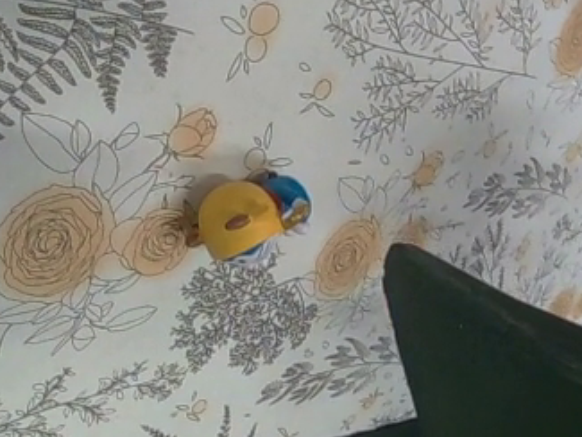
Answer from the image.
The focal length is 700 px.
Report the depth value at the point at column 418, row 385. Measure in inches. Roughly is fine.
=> That's 5 inches.
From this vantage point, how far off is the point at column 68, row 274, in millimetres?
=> 219 millimetres, roughly.
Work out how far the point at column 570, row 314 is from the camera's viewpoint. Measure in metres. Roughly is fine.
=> About 0.54 metres from the camera.
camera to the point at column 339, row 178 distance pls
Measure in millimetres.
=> The point at column 339, row 178 sits about 290 millimetres away.
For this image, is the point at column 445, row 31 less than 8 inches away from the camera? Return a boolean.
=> false
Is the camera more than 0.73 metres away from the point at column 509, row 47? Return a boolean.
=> false
